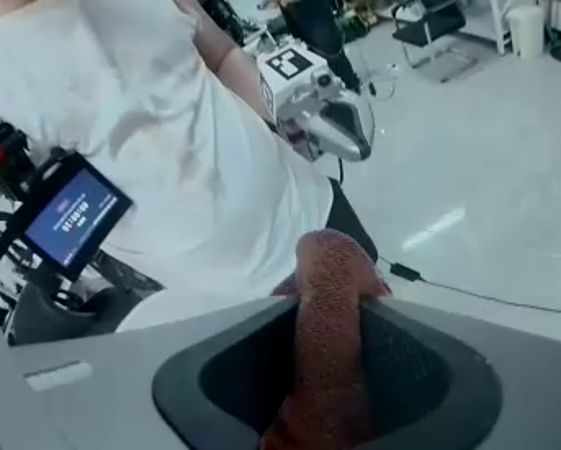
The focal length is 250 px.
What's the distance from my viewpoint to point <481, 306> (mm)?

826mm.

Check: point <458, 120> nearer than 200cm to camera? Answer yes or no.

Yes.

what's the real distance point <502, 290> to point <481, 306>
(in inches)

5in.

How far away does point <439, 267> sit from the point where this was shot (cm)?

102cm.

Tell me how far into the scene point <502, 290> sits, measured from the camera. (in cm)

79cm.

